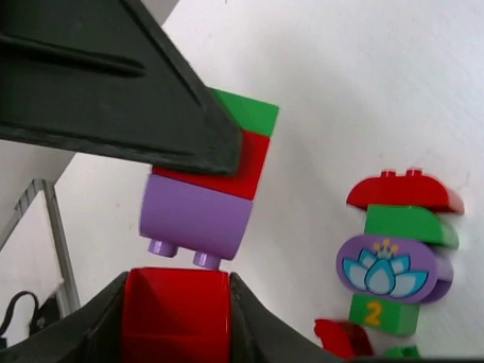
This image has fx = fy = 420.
I'd like the distance from the camera to the green brick at (390, 316). Answer: 25.2 cm
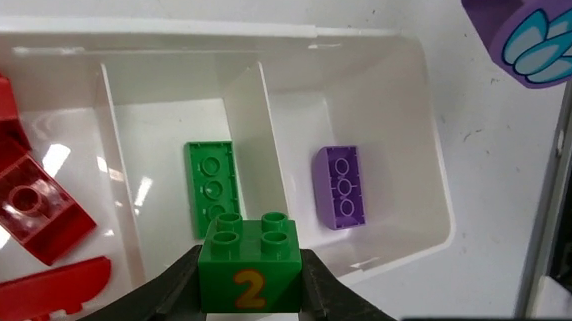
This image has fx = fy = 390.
I'd like the distance from the camera to the green square brick at (249, 258). Answer: 11.9 cm
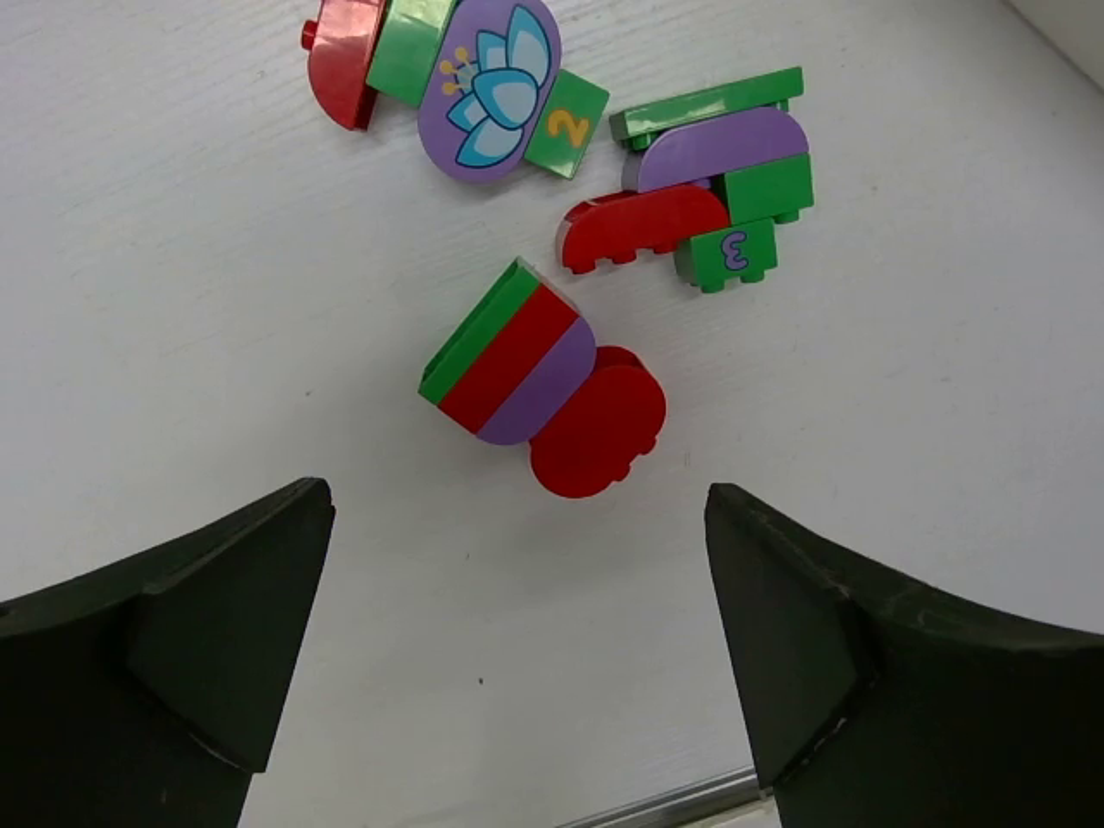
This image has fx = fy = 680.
I'd like the distance from the camera to the green brick at (573, 111). Answer: 23.2 cm
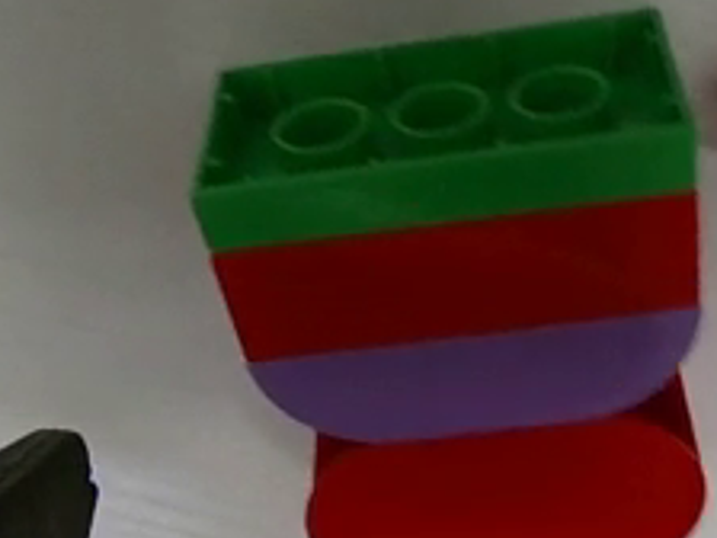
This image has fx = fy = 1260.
I'd like the distance from the camera to the green brick at (552, 116). Answer: 16.0 cm
